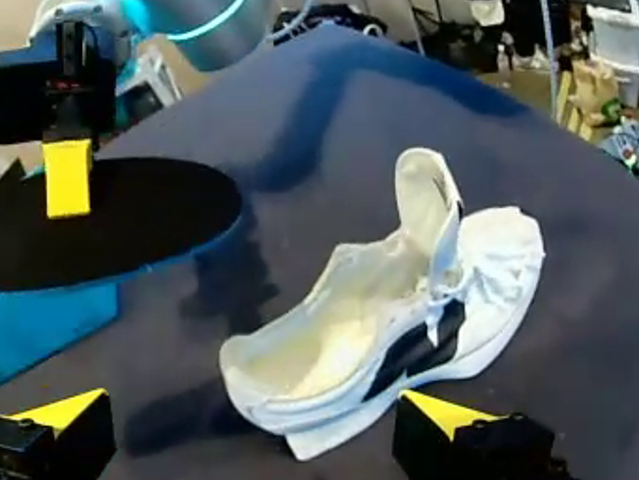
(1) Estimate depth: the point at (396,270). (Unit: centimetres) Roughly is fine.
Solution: 30 cm
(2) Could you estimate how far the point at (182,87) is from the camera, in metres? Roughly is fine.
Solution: 2.21 m
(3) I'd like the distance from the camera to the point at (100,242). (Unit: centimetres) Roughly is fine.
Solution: 16 cm
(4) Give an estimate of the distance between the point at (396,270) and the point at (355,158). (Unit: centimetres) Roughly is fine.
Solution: 27 cm
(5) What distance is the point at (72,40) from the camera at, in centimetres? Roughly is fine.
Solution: 18 cm
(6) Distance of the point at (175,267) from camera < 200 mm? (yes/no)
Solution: no
